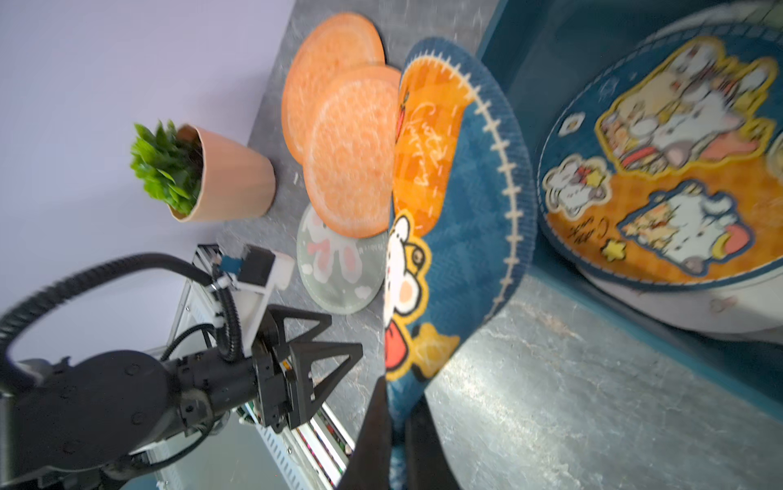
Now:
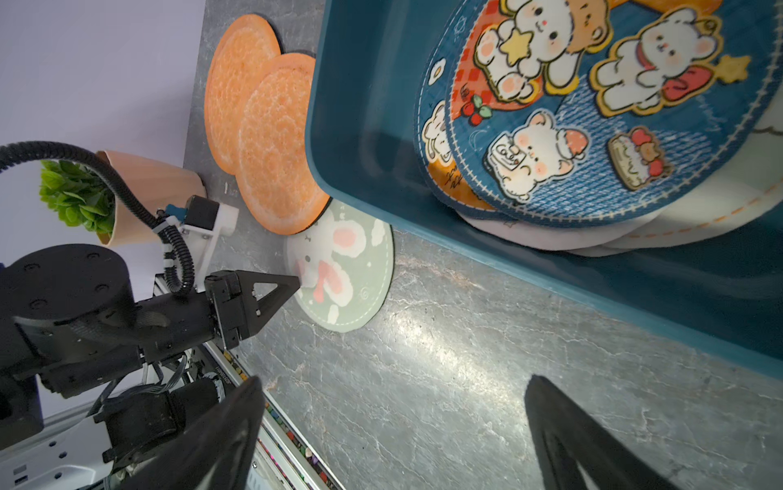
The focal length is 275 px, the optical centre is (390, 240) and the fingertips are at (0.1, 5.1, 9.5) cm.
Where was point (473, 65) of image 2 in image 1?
[621, 130]
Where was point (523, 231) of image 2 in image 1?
[653, 302]
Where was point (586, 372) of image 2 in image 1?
[683, 440]
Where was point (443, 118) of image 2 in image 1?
[574, 171]
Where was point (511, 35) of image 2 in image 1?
[673, 112]
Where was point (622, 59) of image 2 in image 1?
out of view
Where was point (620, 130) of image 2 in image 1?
out of view
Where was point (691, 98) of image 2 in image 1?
out of view
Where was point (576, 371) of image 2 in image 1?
[672, 437]
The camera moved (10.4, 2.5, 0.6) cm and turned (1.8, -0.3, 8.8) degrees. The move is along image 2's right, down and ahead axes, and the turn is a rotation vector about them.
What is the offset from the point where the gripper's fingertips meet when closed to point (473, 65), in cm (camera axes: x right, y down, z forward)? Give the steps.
Same point in image 1: (621, 130)
Lens distortion: small
Without the rotation = (621, 130) rotated by (-1.8, 0.3, -8.8) degrees = (601, 106)
Parallax in x = 601 - 473 = 128 px
Pixels from centre = 601 - 390 = 211 px
Depth = (focal length × move right - pixels from centre × move ahead) / parallax = (275 × 10.4 - 211 × 0.6) / 128 = (2860 - 126.6) / 128 = 2733.4 / 128 = 21.4 cm
Right of the camera ≈ 6.4 cm
Down from the camera ≈ -12.8 cm
From the fingertips = (right, down, depth) - fingertips = (6.4, -12.8, 21.4) - (0.1, 5.1, 9.5) = (6.3, -17.9, 11.9) cm
Is that point where the fingertips would close? no
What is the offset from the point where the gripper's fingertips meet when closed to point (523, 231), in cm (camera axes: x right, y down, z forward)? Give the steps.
Same point in image 1: (653, 302)
Lens distortion: small
Without the rotation = (653, 302) rotated by (-1.8, 0.3, -8.8) degrees = (664, 270)
Parallax in x = 664 - 523 = 141 px
Pixels from centre = 664 - 390 = 274 px
Depth = (focal length × move right - pixels from centre × move ahead) / parallax = (275 × 10.4 - 274 × 0.6) / 141 = (2860 - 164.4) / 141 = 2695.6 / 141 = 19.1 cm
Right of the camera = (x - centre x) × depth / focal length = (523 - 390) × 19.1 / 275 = 9.2 cm
Down from the camera = (y - centre y) × depth / focal length = (231 - 240) × 19.1 / 275 = -0.6 cm
From the fingertips = (right, down, depth) - fingertips = (9.2, -0.6, 19.1) - (0.1, 5.1, 9.5) = (9.1, -5.7, 9.6) cm
Is that point where the fingertips would close? no
